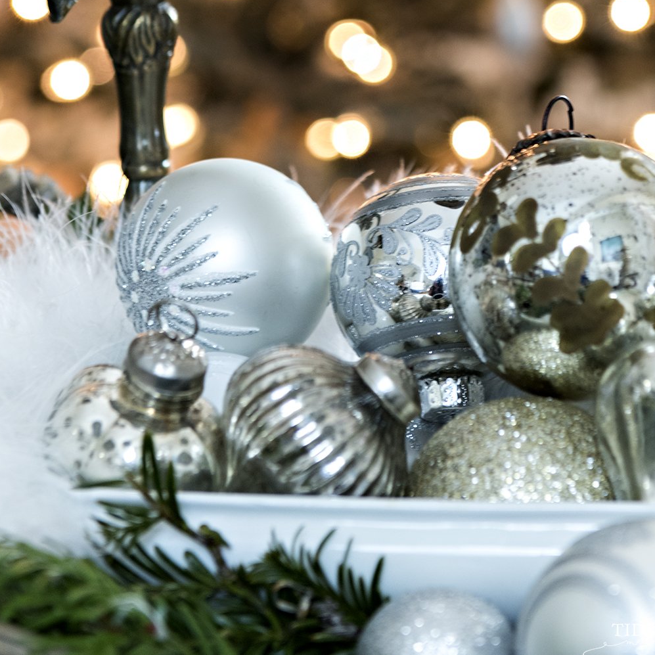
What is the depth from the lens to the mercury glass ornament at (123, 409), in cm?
91.5
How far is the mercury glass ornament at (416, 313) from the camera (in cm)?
99.3
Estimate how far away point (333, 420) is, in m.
0.92
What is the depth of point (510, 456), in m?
0.92
